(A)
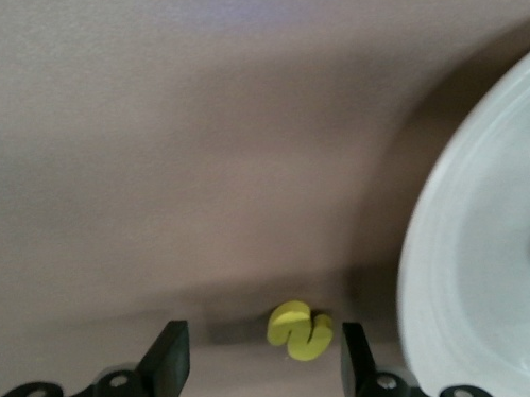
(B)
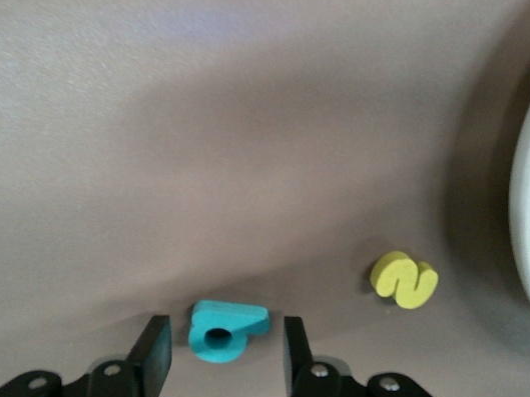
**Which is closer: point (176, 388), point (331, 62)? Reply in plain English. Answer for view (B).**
Point (331, 62), by the look of it.

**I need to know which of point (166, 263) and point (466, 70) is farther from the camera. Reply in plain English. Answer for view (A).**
Point (166, 263), by depth.

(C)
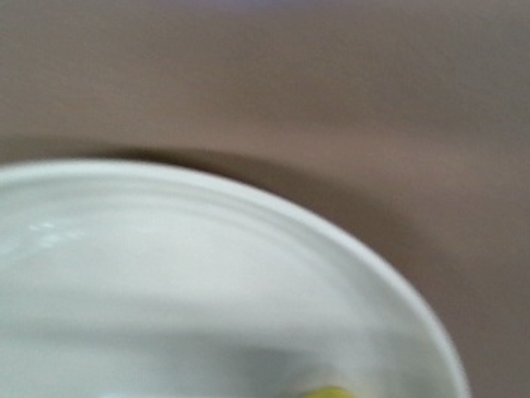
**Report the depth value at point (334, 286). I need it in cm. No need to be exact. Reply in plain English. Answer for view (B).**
Close to 16 cm.

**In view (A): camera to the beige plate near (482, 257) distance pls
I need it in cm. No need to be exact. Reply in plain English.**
About 15 cm from the camera.

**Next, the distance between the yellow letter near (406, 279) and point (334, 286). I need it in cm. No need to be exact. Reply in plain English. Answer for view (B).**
Roughly 3 cm.

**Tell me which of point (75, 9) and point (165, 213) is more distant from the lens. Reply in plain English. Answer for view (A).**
It's point (165, 213).

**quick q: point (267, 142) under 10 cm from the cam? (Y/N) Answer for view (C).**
N.

